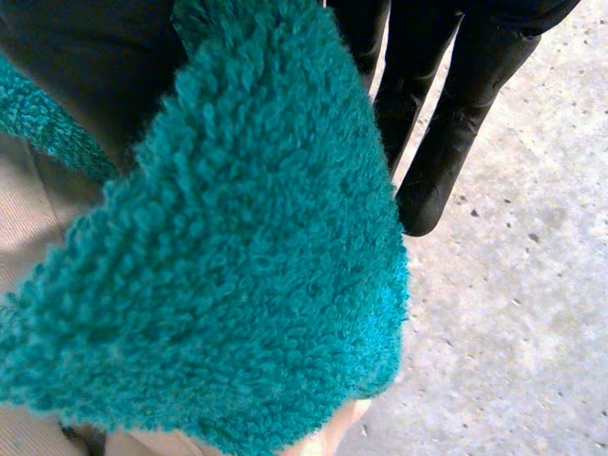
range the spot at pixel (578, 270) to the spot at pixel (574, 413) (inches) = 7.0
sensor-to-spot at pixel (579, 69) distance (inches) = 16.6
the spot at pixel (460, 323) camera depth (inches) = 18.8
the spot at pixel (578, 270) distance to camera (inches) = 17.3
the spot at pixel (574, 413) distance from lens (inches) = 17.8
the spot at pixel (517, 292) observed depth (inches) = 18.0
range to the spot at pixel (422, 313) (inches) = 19.2
